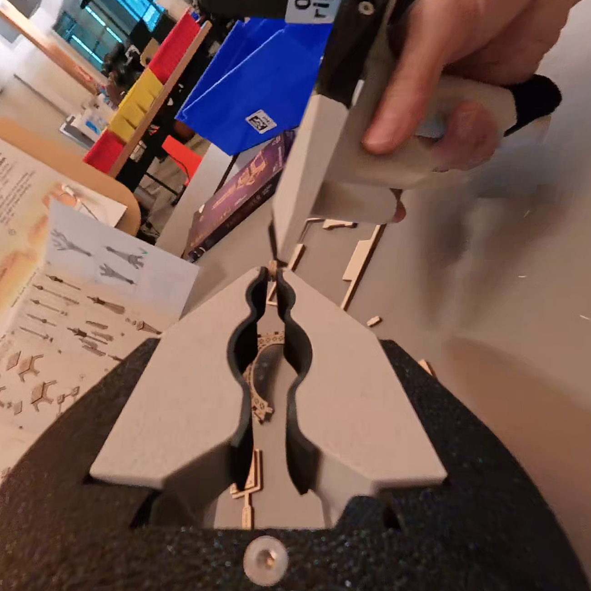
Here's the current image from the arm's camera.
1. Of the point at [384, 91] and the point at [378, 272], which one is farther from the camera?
the point at [378, 272]
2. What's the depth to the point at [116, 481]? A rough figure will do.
6 cm
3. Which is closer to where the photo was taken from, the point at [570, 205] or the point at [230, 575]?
the point at [230, 575]
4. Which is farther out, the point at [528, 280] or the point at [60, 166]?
the point at [60, 166]
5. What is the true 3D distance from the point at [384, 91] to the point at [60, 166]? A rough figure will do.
44 cm
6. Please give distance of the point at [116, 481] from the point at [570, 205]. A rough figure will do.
22 cm
